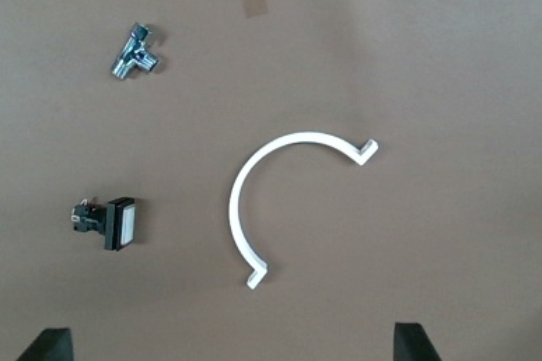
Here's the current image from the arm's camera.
[request] Question for the scene: gripper goes 60 cm ahead in its facing direction — is the white curved clip at (360, 154) still beyond it? Return a boolean.
[reply] False
[request] For alignment with the white curved clip at (360, 154), what lateral step should the arm take? Tell me briefly.
[reply] Approximately 10.2 cm right.
